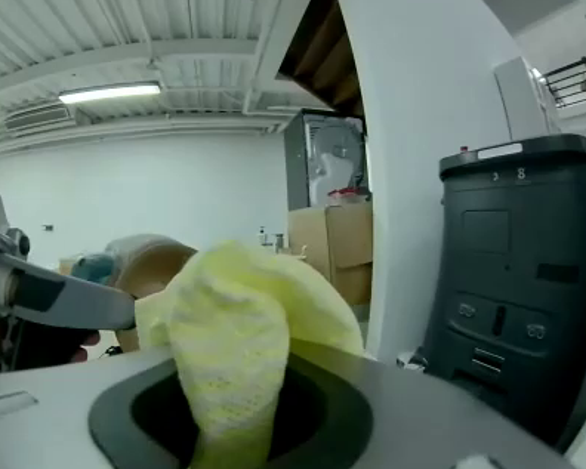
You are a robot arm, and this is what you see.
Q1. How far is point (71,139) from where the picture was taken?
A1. 2.38 m

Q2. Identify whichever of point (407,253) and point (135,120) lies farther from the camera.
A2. Point (135,120)

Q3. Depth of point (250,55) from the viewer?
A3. 1.81 m

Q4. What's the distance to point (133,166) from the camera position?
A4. 2.85 m

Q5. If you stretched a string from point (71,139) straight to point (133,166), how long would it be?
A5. 1.31 m

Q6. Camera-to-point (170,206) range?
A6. 3.09 m

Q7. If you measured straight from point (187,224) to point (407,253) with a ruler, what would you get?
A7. 3.10 m

